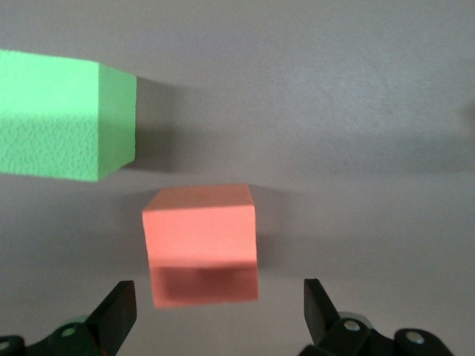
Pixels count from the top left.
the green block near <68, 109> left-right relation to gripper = left
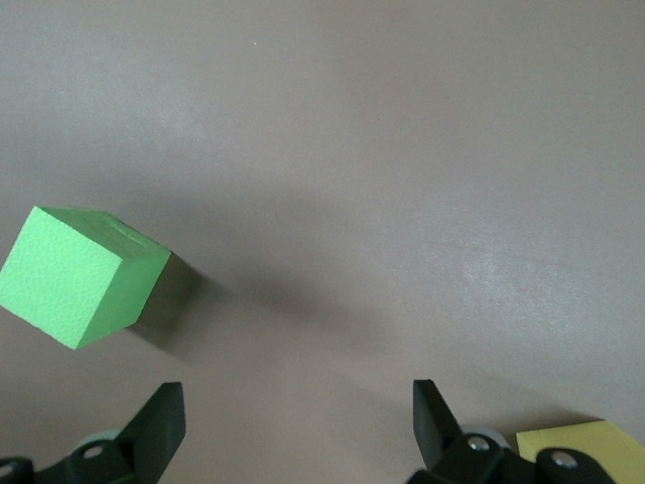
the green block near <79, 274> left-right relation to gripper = left
